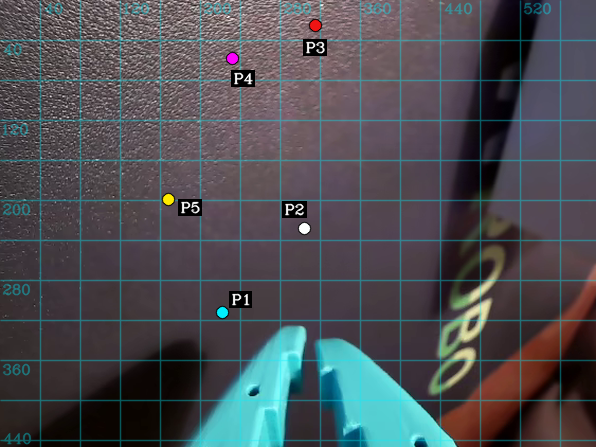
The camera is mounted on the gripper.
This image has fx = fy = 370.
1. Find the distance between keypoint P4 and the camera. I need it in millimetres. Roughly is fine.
102
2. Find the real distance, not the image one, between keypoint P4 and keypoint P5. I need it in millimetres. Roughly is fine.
41
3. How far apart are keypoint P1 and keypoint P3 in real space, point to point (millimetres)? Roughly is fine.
94
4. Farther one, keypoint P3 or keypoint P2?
keypoint P2
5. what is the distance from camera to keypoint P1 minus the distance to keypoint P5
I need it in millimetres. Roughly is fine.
23
